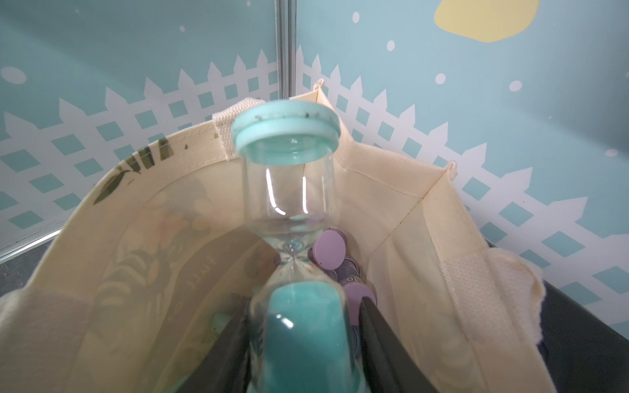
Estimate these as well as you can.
**How far is pixel (563, 366) located from pixel (225, 35) (cm)?**
About 67.3cm.

**Estimate, in the real 3D scene, the distance from pixel (249, 122) to pixel (75, 155). In cm, please.**
About 49.5cm.

**Pixel (563, 366) is how far from the camera (cm)?**
About 23.7cm.

